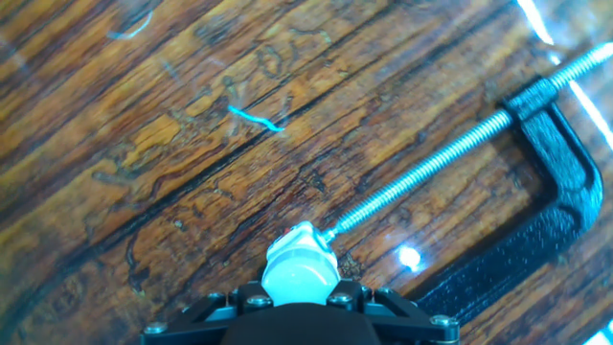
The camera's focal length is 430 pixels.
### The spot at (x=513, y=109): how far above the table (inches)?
1.0 inches

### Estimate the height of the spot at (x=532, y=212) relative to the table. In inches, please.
0.0 inches

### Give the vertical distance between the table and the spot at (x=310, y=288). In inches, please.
3.7 inches

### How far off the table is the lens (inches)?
13.8 inches

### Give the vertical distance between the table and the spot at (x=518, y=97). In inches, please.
0.9 inches

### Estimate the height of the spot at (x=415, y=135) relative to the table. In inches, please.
0.0 inches

